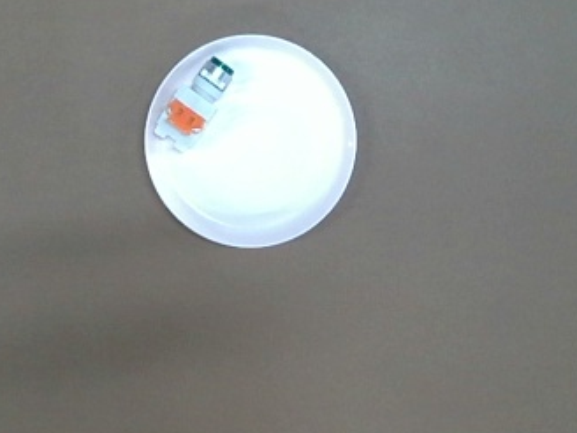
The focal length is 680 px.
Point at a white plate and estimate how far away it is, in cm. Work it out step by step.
Position in the image: (266, 171)
Edge pixels: (145, 141), (356, 141)
Span in the image = 356 - 145 = 211 px
Physical span ≈ 18.4 cm
Distance from the camera = focal length * physical span / span in the image = 680 * 18.4 / 211 = 59.3 cm
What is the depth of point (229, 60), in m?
0.59
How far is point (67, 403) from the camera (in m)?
0.64
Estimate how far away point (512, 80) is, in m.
0.60
